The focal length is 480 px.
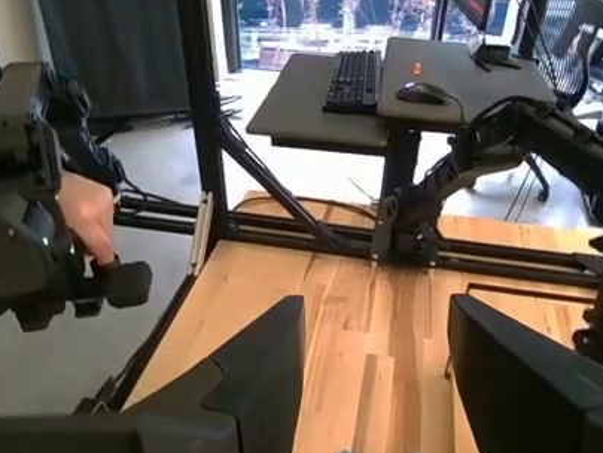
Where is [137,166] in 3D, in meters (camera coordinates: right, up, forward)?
(-0.979, 0.362, 2.989)

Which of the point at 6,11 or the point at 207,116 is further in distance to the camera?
the point at 6,11

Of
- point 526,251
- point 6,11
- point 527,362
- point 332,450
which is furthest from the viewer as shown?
point 6,11

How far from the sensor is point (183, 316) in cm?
81.3

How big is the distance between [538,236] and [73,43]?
119.86 inches

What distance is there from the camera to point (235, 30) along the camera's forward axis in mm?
3995

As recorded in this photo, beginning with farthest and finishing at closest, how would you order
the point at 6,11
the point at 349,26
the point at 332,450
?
the point at 349,26 > the point at 6,11 > the point at 332,450

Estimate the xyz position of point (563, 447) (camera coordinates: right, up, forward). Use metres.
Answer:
(0.034, -0.029, 0.060)

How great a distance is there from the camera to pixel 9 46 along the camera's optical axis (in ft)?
9.551

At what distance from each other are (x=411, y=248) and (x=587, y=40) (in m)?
2.887

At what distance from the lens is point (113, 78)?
10.557 ft

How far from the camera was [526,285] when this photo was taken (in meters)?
0.865

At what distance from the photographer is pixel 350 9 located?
145.51 inches

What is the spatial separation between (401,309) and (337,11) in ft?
11.237

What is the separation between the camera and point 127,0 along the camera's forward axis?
3.003 meters

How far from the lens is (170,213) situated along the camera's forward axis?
1.036 meters

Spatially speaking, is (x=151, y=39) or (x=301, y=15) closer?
(x=151, y=39)

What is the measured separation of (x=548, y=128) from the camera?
1.605 ft

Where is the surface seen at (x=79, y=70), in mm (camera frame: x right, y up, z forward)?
(-1394, 981, 3156)

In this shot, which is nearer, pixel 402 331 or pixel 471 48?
pixel 402 331

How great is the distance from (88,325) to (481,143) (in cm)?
178.4

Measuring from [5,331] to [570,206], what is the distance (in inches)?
111.80

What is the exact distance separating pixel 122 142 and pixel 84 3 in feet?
2.737
